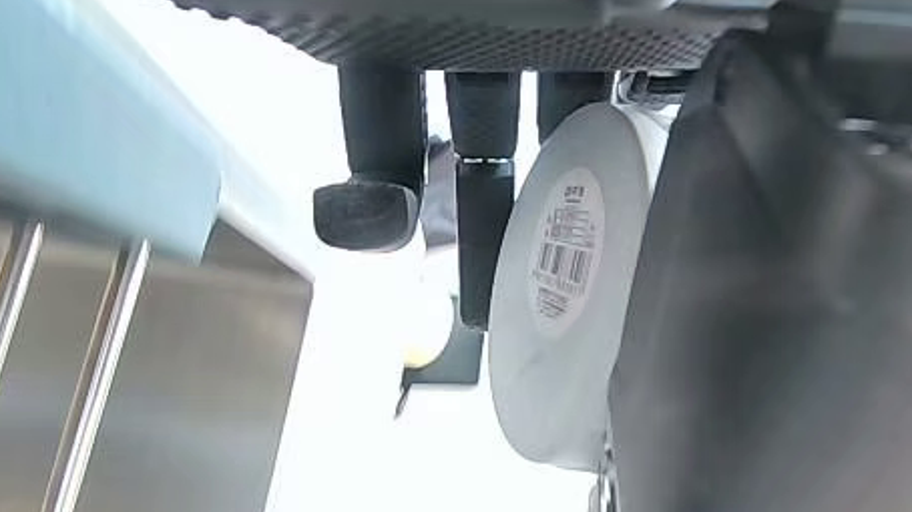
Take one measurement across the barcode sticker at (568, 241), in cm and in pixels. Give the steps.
Real size ≈ 2.6 cm
Opposite edges: (554, 331), (581, 169)
Size in pixels = √((581 - 554)² + (331 - 169)²) = 164 px
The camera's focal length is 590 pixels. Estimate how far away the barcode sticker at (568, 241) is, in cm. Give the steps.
Distance from the camera = focal length · real size / size in pixels = 590 · 2.6 / 164 = 9.4 cm
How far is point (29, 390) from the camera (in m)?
0.15
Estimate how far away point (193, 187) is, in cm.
16.8
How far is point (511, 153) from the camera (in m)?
0.15
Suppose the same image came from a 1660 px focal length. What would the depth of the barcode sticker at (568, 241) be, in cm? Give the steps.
Distance from the camera = focal length · real size / size in pixels = 1660 · 2.6 / 164 = 26.3 cm
